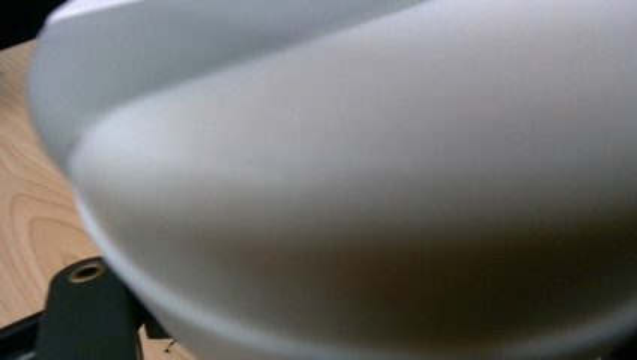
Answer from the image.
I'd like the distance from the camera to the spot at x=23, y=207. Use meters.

0.179

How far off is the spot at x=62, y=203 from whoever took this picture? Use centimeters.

17.9

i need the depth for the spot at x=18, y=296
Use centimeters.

14.3

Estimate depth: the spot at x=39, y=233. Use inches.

6.5

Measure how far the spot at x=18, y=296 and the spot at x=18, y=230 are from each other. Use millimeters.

43

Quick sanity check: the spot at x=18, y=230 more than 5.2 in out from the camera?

Yes.

